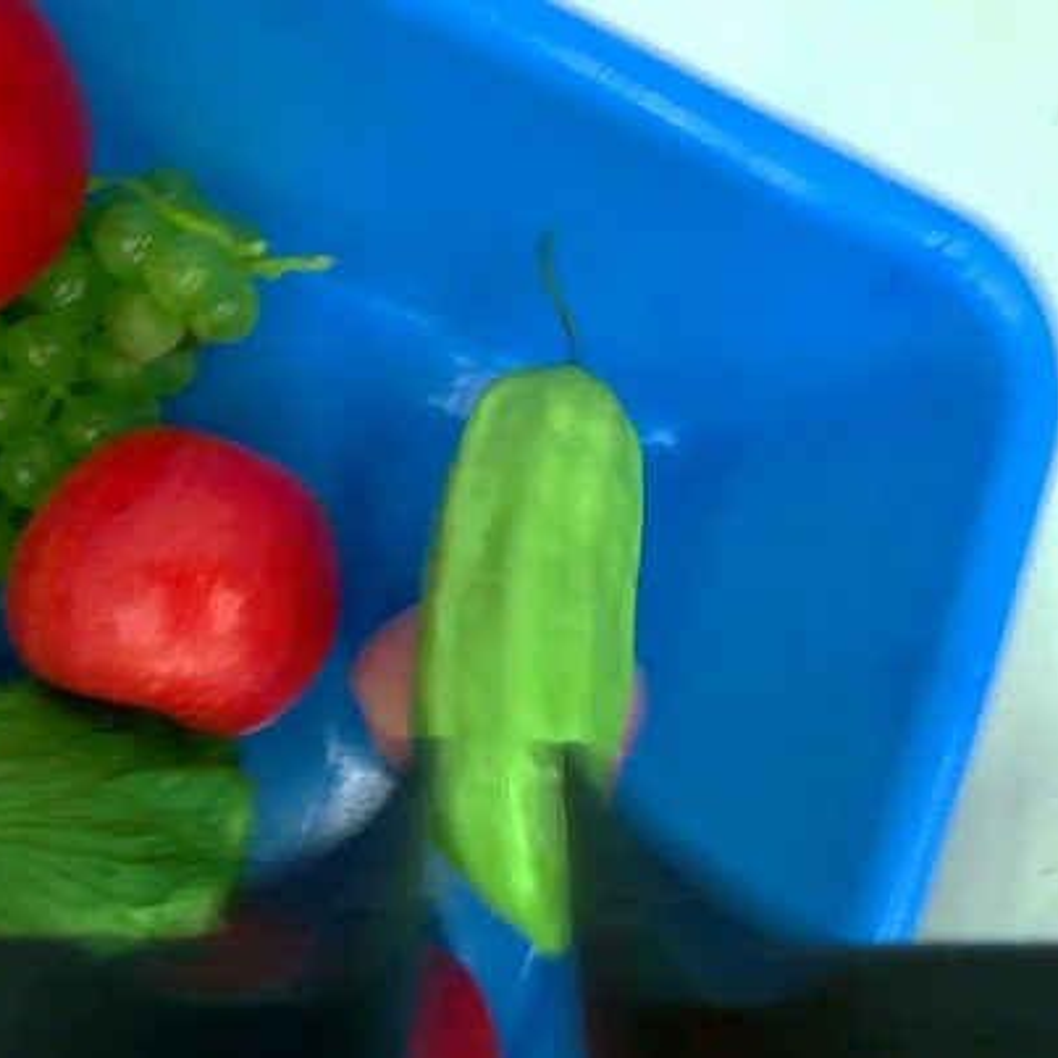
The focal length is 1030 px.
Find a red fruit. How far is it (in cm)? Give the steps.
Pixel: (177, 563)
Endpoints: (25, 528), (334, 623)
Span in pixels = √((334 - 25)² + (623 - 528)²) = 323 px
Real span ≈ 7.5 cm
Distance = focal length × real span / span in pixels = 1030 × 7.5 / 323 = 23.9 cm
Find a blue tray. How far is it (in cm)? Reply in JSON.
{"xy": [830, 355], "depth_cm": 27.3}
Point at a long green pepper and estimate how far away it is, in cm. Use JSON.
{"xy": [531, 576], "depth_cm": 13.2}
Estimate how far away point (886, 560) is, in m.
0.263
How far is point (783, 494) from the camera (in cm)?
31.0
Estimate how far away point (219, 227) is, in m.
0.267
